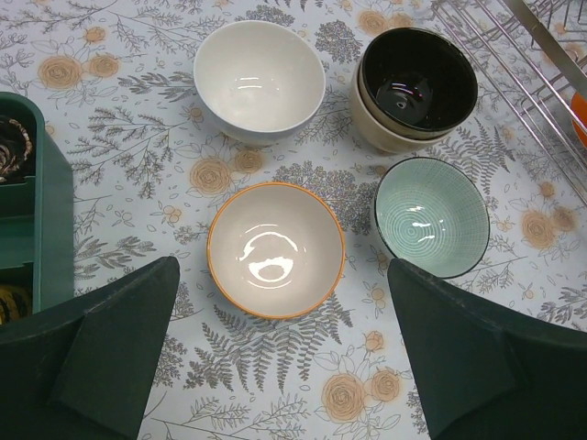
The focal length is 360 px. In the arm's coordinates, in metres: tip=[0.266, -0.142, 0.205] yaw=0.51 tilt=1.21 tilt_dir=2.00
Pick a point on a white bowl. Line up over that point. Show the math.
White bowl: pixel (260, 78)
Spot straight below the gripper: (245, 304)
Gap right in the picture ≈ 0.005 m
Gap up in the picture ≈ 0.220 m
Picture right, in the arm's axes = (cos(yaw), sin(yaw)) = (cos(0.51), sin(0.51)) = (0.873, 0.488)
Picture up, in the arm's axes = (-sin(yaw), cos(yaw)) = (-0.488, 0.873)
Move = gap right · picture right + gap up · picture up = 0.005 · (0.873, 0.488) + 0.220 · (-0.488, 0.873) = (-0.103, 0.195) m
Goal = tip + move = (0.266, -0.142) + (-0.103, 0.195) = (0.163, 0.053) m
Distance to move = √((-0.103)² + 0.195²) = 0.221 m
Lined up to begin with (within 0.02 m)? 0.221 ≥ 0.02, so no
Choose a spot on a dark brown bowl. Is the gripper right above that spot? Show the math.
Dark brown bowl: pixel (418, 80)
Spot straight below the gripper: (245, 304)
Gap right in the picture ≈ 0.165 m
Gap up in the picture ≈ 0.227 m
Picture right, in the arm's axes = (cos(yaw), sin(yaw)) = (cos(0.51), sin(0.51)) = (0.873, 0.488)
Picture up, in the arm's axes = (-sin(yaw), cos(yaw)) = (-0.488, 0.873)
Move = gap right · picture right + gap up · picture up = 0.165 · (0.873, 0.488) + 0.227 · (-0.488, 0.873) = (0.033, 0.279) m
Goal = tip + move = (0.266, -0.142) + (0.033, 0.279) = (0.299, 0.137) m
Distance to move = √(0.033² + 0.279²) = 0.281 m
Lined up (within 0.02 m)? 0.281 ≥ 0.02, so no
